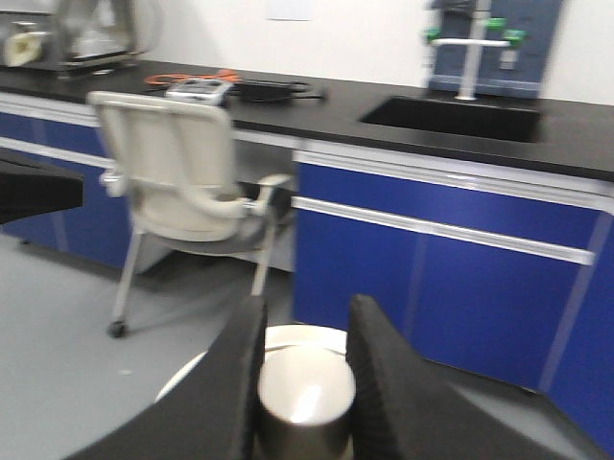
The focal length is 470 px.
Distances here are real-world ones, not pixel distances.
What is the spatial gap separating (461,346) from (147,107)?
1.093 meters

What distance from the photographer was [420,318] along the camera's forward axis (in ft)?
4.586

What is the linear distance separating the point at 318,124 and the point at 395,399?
1265mm

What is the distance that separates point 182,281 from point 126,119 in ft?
3.138

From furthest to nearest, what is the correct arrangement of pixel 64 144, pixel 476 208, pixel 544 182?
pixel 64 144 > pixel 476 208 > pixel 544 182

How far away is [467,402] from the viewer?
0.246ft

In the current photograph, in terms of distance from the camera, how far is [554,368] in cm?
130.1

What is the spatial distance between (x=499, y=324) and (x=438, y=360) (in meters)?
0.234

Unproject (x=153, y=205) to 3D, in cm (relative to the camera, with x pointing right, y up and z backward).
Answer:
(-45.8, 2.9, -140.6)

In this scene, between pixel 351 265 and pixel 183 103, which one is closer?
pixel 183 103

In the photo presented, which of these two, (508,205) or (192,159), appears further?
(192,159)

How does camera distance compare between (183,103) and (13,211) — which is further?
(183,103)

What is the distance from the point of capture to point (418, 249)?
130.0 centimetres

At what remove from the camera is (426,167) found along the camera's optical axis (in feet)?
3.930

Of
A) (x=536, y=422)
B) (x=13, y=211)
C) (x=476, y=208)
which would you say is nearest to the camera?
(x=13, y=211)

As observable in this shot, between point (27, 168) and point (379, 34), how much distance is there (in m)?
1.636

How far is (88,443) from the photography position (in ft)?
4.317

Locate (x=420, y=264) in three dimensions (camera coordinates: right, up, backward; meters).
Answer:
(0.318, -0.136, -1.317)

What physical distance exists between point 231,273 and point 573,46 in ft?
5.172

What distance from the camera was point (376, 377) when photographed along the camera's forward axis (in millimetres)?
87

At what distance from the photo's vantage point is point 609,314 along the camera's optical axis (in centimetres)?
114.9

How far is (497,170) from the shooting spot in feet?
3.760

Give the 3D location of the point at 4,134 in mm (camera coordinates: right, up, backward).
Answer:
(-1149, 308, -1798)
